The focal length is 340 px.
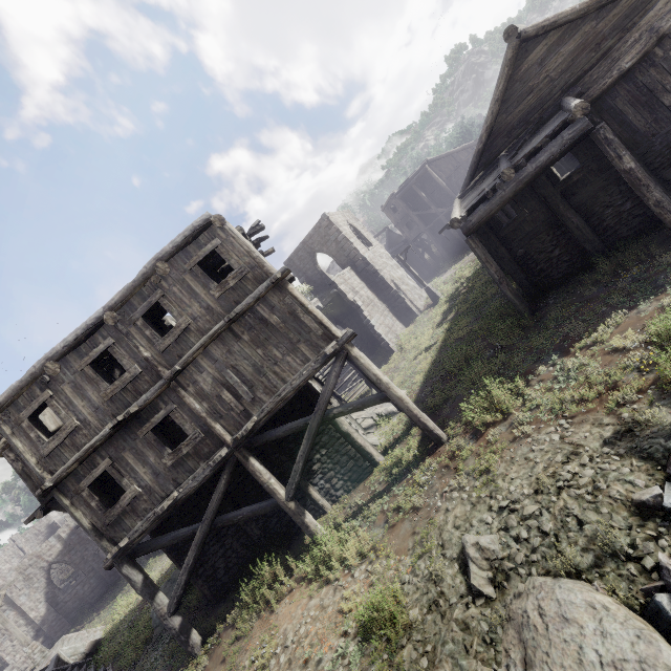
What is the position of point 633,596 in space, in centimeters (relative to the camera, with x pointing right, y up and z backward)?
(397, -346, -446)

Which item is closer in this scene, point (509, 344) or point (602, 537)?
point (602, 537)

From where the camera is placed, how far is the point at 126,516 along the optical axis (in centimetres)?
996

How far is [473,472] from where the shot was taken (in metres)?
8.35

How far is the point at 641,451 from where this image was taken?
564cm

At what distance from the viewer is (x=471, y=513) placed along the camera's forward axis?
24.1ft

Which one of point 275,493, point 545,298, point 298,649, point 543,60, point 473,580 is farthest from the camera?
point 545,298

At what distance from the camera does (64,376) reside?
399 inches

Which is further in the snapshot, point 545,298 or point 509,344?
point 545,298

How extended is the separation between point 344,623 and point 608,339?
9158mm

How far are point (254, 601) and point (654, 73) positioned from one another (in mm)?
19545

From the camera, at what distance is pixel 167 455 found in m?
10.0

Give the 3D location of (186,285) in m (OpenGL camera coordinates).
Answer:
(-4.63, 1.54, -10.39)

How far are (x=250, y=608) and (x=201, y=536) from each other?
238cm

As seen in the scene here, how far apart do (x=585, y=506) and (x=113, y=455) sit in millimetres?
11719

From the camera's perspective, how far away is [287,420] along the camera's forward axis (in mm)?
12508

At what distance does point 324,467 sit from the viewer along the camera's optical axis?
12.5 meters

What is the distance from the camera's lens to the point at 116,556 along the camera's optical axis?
32.1 feet

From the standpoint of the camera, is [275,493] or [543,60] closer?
[275,493]

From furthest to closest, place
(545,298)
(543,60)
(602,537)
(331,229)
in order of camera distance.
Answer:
(331,229) > (545,298) > (543,60) > (602,537)

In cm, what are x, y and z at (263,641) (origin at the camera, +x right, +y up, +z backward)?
(-173, -734, -806)

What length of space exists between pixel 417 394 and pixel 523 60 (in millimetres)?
12821

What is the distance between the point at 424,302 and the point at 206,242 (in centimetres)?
2348
